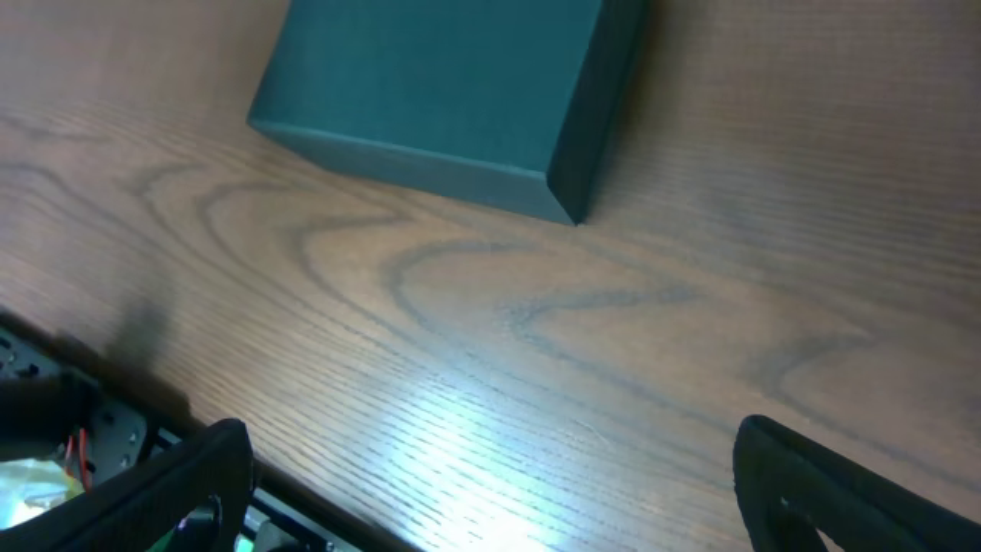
- How far away from the fingertips is the dark green matte rectangular box @ (440, 97)?
(A) 1.229 metres (B) 0.369 metres (C) 0.202 metres (D) 0.673 metres
- C
